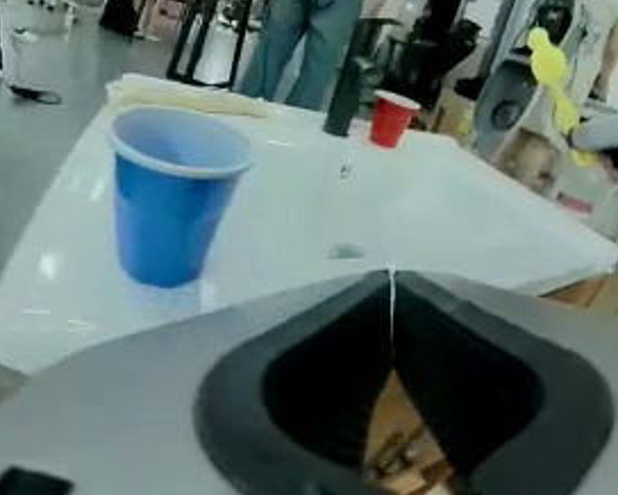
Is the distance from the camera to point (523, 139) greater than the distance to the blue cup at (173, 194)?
yep
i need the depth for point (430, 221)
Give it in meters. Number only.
0.372
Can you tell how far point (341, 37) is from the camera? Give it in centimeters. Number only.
116.3
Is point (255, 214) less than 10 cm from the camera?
nope
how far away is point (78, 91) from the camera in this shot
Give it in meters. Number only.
1.501
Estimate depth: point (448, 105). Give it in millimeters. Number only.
2311
